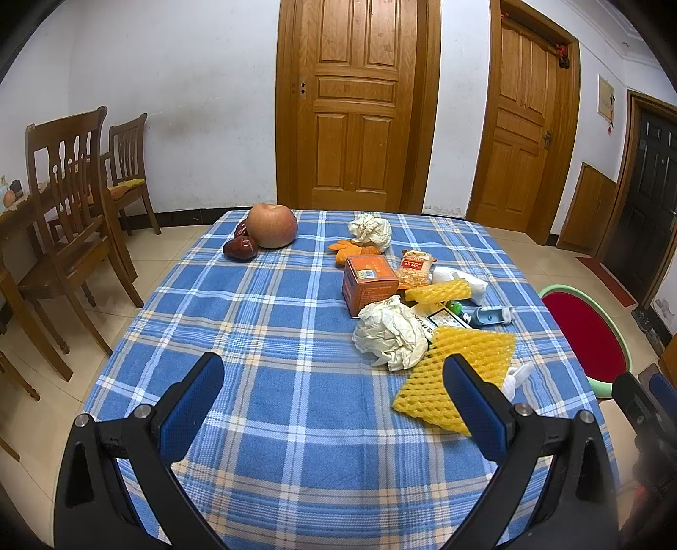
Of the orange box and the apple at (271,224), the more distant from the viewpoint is the apple.
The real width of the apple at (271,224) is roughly 0.075m.
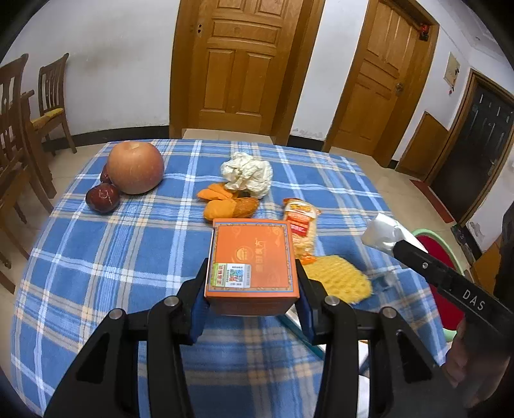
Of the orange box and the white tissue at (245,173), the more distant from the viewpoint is the white tissue.
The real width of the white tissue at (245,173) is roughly 0.041m.
